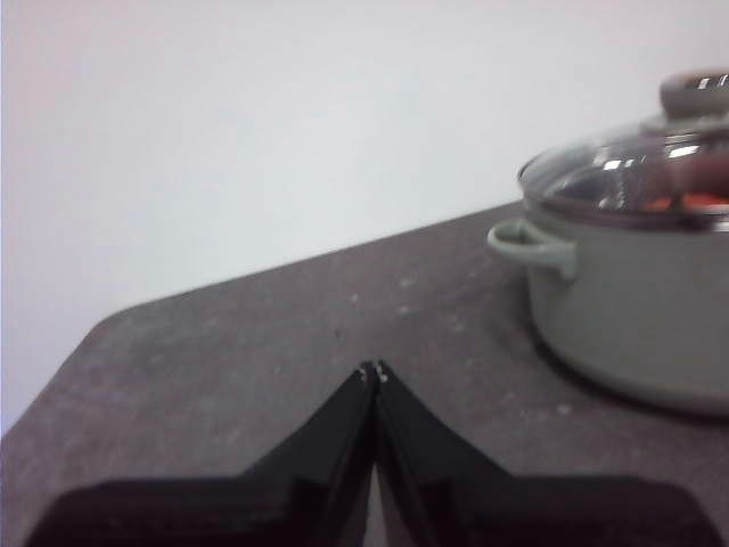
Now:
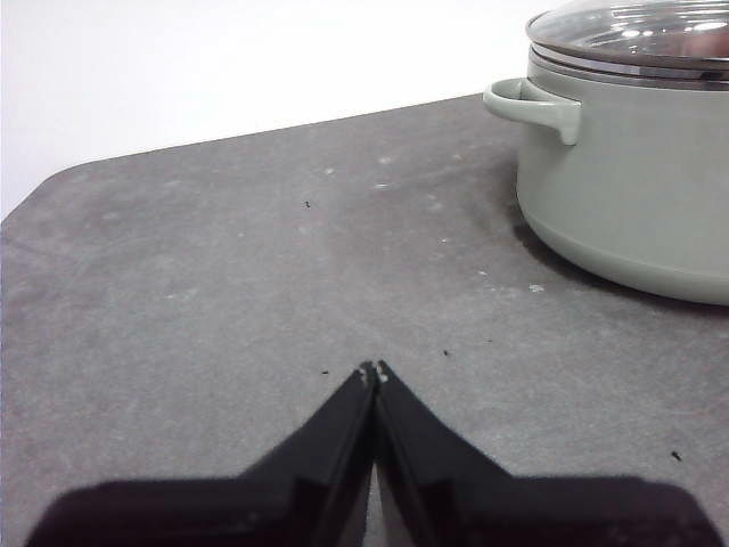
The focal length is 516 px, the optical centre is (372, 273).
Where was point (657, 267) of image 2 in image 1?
[674, 386]
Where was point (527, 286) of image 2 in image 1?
[555, 408]
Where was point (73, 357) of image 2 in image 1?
hidden
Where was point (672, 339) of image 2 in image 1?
[701, 455]
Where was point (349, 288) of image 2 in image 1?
hidden
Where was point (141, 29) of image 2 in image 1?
[181, 186]
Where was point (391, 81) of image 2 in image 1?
[405, 206]
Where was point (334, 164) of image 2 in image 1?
[359, 290]
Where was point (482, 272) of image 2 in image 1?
[509, 395]
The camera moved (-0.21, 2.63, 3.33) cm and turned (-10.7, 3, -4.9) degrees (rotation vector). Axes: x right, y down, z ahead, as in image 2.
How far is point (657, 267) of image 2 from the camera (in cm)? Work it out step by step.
Same point in image 1: (674, 386)
Lens distortion: small
Corrected for the turn = (674, 386) rotated by (10.7, -3, 4.9) degrees = (625, 309)
Shift in y = 309 − 267 = 42 px
Pixels from centre = 309 − 273 = 36 px
Depth = (focal length × move down − pixels from centre × move ahead) / shift = (516 × 2.63 − 36 × 3.33) / 42 = (1357.08 − 119.88) / 42 = 1237.2 / 42 = 29.5 cm
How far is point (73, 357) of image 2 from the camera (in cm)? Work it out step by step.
Same point in image 1: hidden, so can't triangulate
Depth by eye ≈ 35.7 cm
